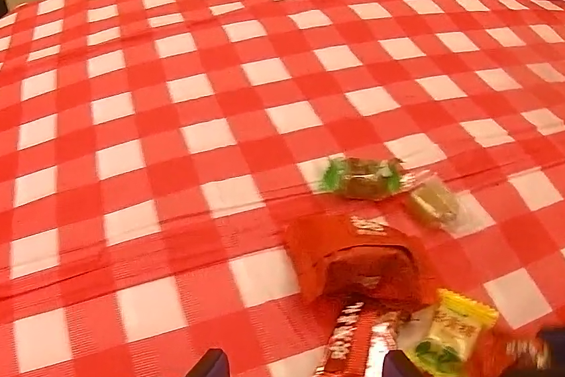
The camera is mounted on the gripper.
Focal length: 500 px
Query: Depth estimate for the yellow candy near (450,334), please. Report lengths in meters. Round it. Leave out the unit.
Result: 0.20
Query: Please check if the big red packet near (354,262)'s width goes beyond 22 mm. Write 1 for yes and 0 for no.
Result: 1
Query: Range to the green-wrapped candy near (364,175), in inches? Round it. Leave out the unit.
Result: 10
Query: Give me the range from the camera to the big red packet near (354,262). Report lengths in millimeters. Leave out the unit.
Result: 205
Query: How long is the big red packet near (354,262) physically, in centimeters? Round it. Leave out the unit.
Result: 7
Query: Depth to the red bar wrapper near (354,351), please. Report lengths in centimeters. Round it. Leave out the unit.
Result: 19
